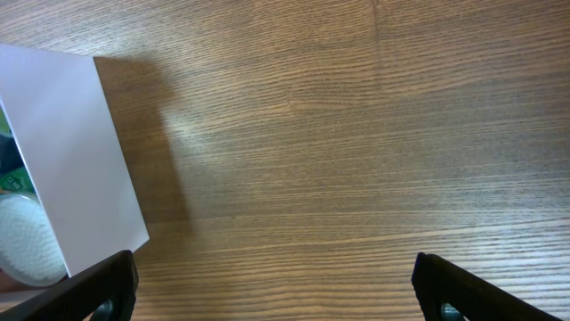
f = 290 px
to reach the box at (52,97) the gripper should move how much each direction in its frame 7.0 in left, 0.9 in up and 5.8 in forward
what sideways move puts the gripper in line with the green packet at (14,181)? 8.0 in left
What is the remaining forward travel for the fingers to reach the green packet at (14,181)? 4.6 in
